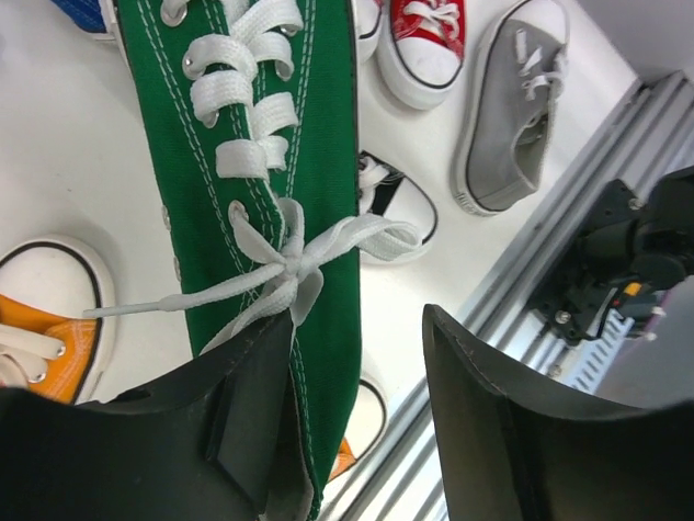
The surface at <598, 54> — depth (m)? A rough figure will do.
0.52 m.

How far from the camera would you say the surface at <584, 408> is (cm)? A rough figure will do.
6 cm.

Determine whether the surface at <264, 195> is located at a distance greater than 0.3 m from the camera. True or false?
False.

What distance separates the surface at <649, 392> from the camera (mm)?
456 mm.

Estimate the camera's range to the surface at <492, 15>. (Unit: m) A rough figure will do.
0.47 m.

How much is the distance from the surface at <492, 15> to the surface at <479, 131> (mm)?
164 mm.

